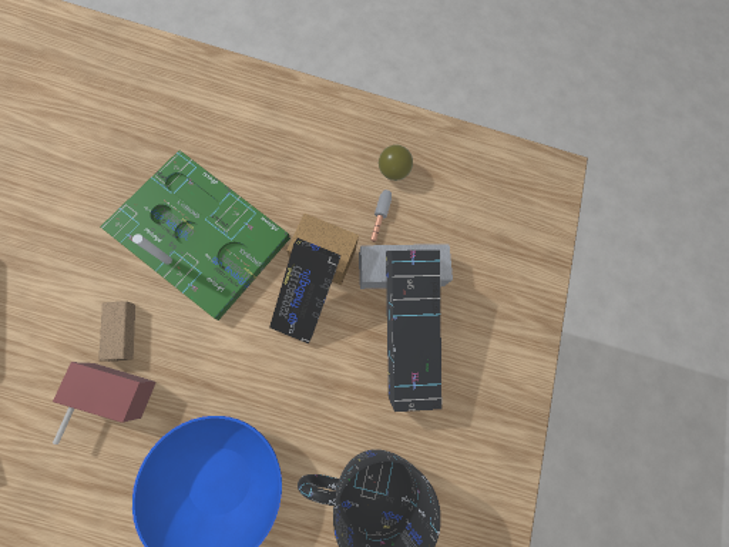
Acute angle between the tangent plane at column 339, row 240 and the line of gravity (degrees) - 90 degrees
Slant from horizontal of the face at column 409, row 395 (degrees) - 16 degrees
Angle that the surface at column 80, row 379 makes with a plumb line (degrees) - 90 degrees
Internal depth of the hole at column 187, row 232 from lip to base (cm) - 0.5 centimetres
